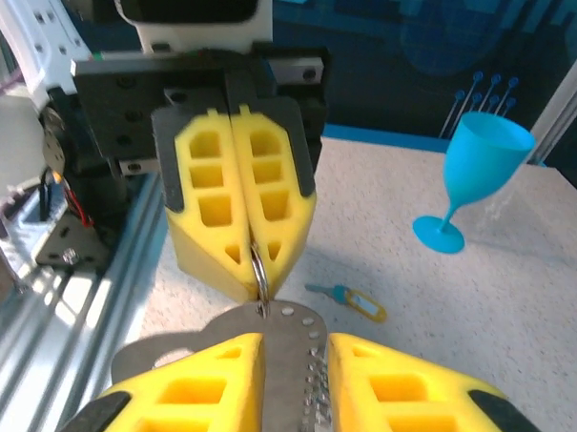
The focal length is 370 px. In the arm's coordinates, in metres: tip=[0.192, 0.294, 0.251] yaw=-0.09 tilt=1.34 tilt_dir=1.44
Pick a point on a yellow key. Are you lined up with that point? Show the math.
Yellow key: at (351, 299)
Going straight down, the gripper lands: below the image
Gap right in the image ≈ 0.106 m
Gap up in the image ≈ 0.205 m
Image right, in the arm's axes = (cos(yaw), sin(yaw)) = (cos(-0.09), sin(-0.09)) = (0.996, -0.090)
Image up, in the arm's axes = (-sin(yaw), cos(yaw)) = (0.090, 0.996)
Move = gap right × image right + gap up × image up = 0.106 × (0.996, -0.090) + 0.205 × (0.090, 0.996) = (0.124, 0.195) m
Goal = tip + move = (0.192, 0.294) + (0.124, 0.195) = (0.316, 0.489) m
Distance to move = √(0.124² + 0.195²) = 0.231 m
Lined up (within 0.02 m)? 0.231 ≥ 0.02, so no
